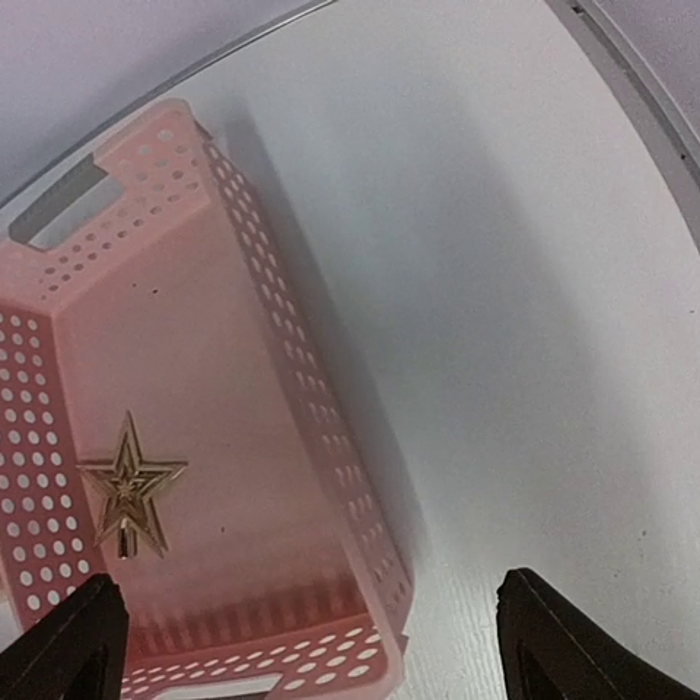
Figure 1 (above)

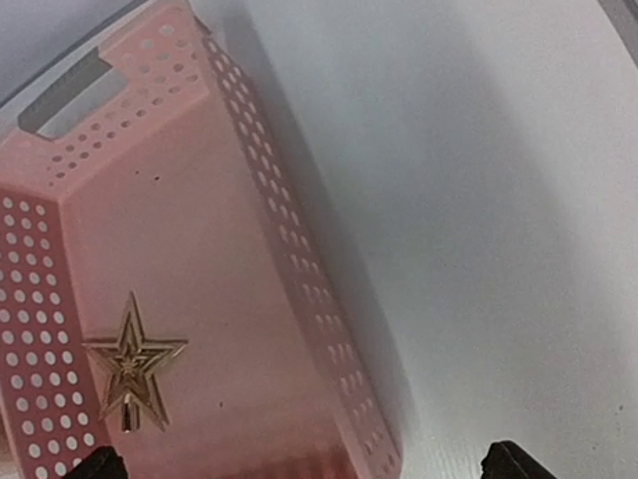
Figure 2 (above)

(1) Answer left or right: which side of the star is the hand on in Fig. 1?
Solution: right
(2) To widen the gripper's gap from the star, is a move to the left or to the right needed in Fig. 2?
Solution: right
